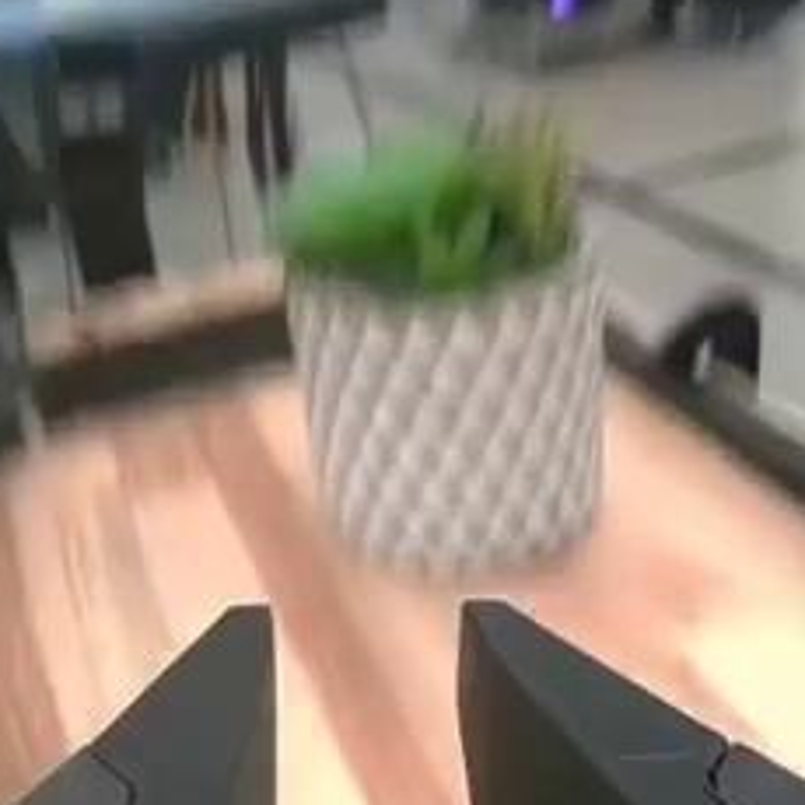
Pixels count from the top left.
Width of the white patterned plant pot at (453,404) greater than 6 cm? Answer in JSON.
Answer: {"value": true}
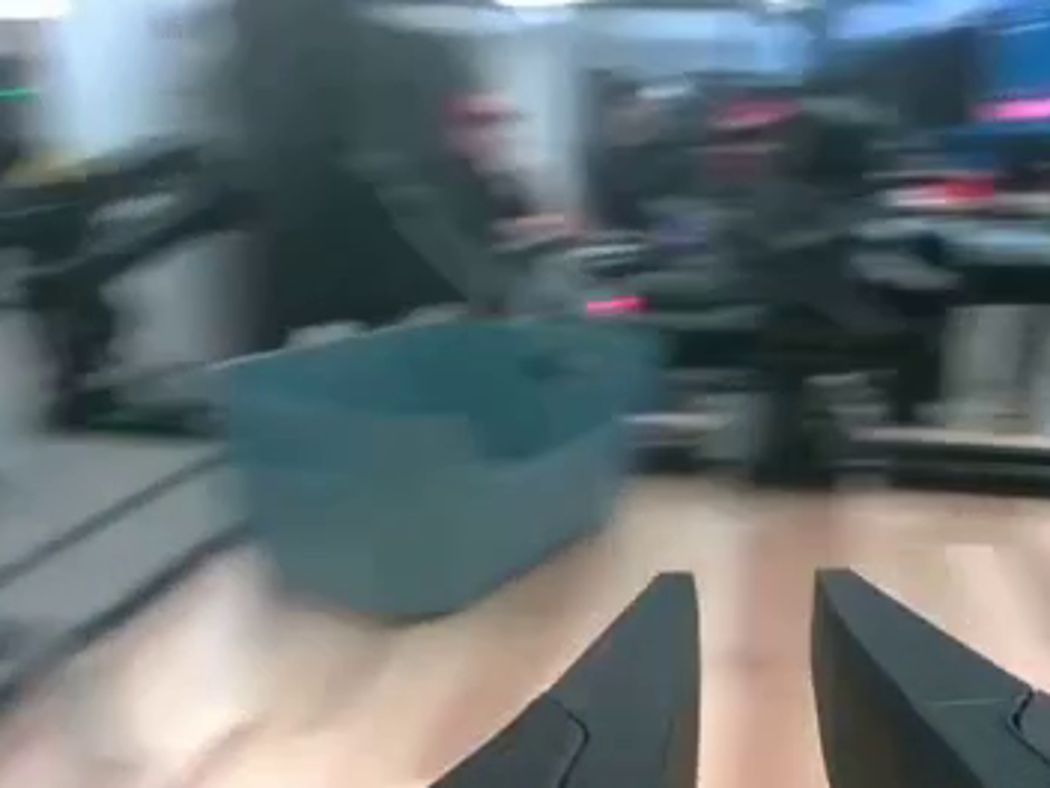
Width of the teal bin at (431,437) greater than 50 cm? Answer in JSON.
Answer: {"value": false}
